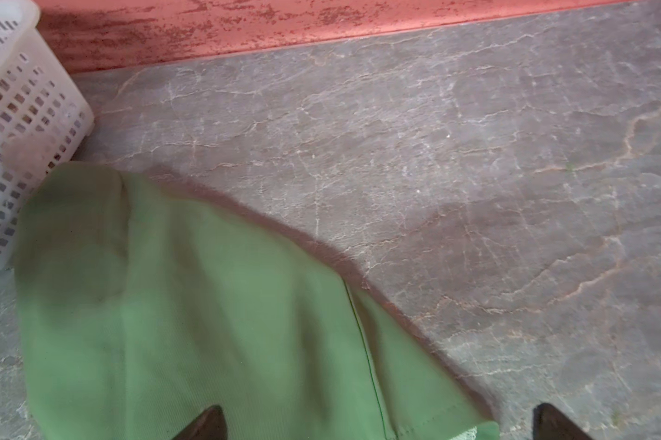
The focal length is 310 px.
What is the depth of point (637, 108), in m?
0.28
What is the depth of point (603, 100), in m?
0.29
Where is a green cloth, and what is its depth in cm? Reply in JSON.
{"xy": [179, 311], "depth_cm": 21.1}
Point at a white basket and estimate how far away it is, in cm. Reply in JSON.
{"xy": [14, 128], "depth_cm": 28.6}
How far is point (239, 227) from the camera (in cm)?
25.2
